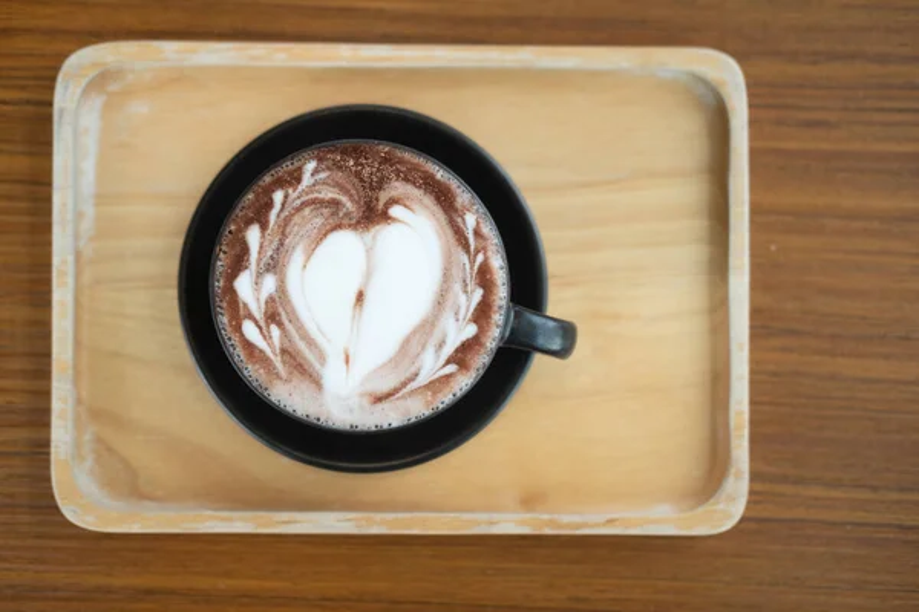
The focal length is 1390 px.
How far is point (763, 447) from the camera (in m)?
0.582
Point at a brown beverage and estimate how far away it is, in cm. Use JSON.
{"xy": [360, 286], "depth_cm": 49.8}
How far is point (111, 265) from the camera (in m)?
0.554
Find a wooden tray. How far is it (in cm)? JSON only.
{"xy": [604, 257], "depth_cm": 56.0}
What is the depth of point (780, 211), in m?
0.580
